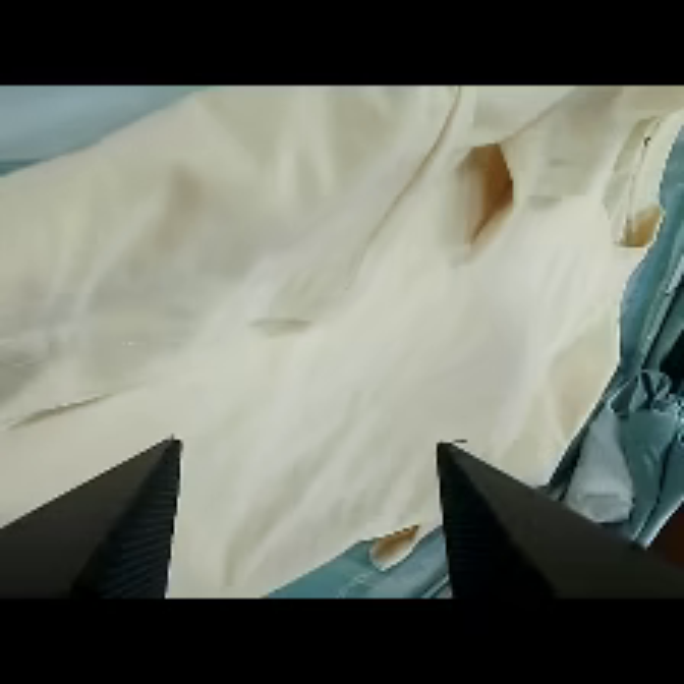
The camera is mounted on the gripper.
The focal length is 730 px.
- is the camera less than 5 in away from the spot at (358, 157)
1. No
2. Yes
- 1
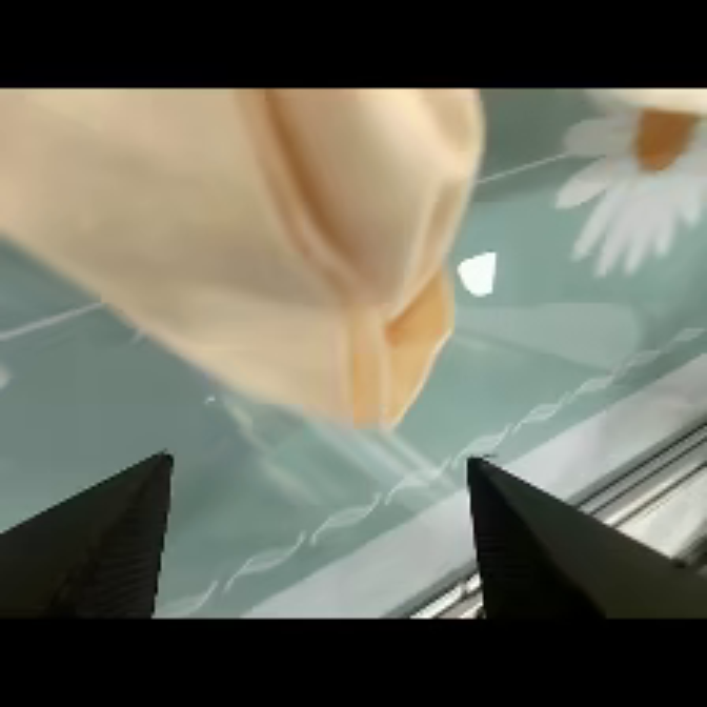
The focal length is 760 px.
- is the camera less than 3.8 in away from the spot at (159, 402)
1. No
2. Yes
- 1
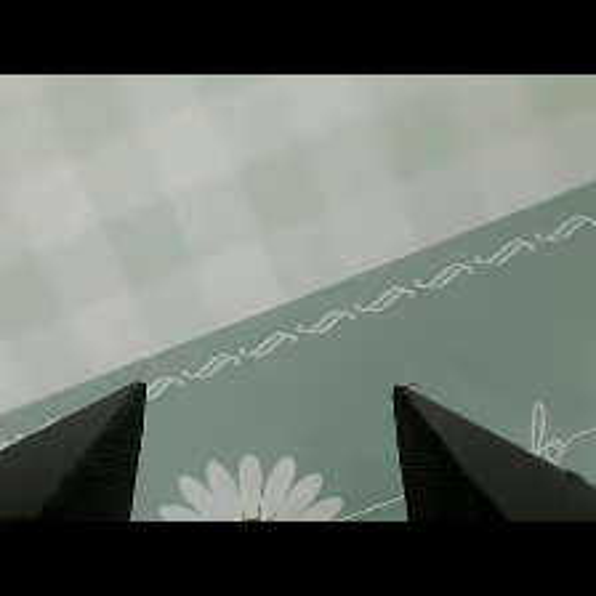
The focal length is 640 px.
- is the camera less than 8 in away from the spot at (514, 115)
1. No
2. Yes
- 1
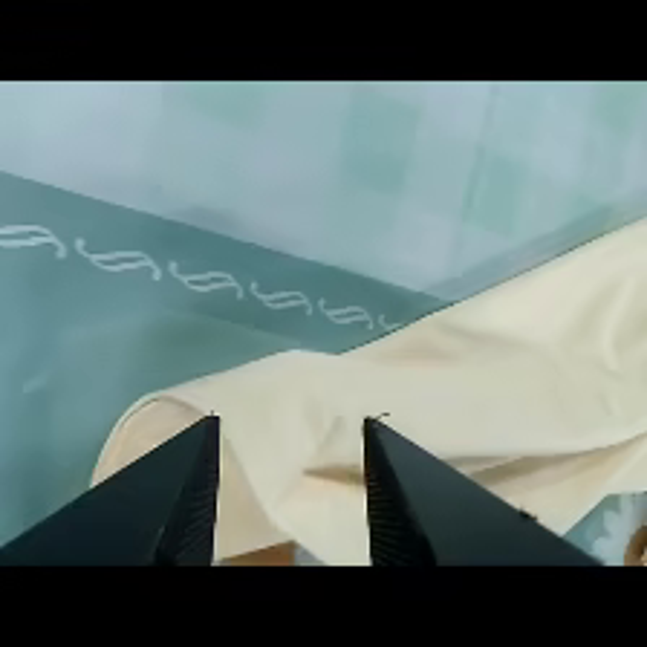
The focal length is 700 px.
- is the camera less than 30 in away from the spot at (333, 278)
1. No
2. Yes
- 2
